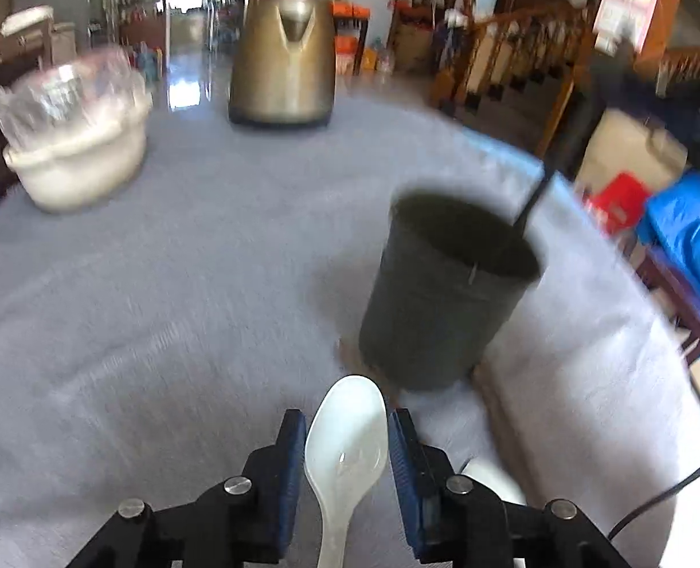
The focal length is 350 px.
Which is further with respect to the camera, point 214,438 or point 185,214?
point 185,214

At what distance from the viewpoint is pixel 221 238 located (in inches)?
11.21

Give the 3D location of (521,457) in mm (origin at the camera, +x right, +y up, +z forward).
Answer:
(113, -109, 188)

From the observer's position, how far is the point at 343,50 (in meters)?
3.388

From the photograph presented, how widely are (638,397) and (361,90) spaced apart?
3.377 m

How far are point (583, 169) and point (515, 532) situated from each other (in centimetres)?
214.3

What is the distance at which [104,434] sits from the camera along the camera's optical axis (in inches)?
6.06

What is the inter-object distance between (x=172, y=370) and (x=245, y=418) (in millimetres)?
57

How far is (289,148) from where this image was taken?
427mm

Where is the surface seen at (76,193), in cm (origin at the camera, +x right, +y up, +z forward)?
(-27.7, 10.4, 27.1)

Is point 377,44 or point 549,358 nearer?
point 549,358

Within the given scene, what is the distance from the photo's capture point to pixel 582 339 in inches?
10.95

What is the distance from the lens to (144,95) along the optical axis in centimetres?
29.7

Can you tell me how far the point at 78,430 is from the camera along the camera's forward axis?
15.1 centimetres

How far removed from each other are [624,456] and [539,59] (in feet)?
12.804

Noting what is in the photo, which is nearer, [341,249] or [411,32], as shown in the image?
[341,249]

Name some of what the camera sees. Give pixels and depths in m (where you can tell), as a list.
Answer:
- clear glass bowl [66, 94]
- round table [114, 309]: 0.216 m
- brass-coloured kettle [284, 60]: 0.390 m
- white pot [80, 163]: 0.252 m
- thin dark utensil [524, 214]
- grey cloth [183, 257]: 0.262 m

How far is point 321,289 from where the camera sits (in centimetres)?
26.1
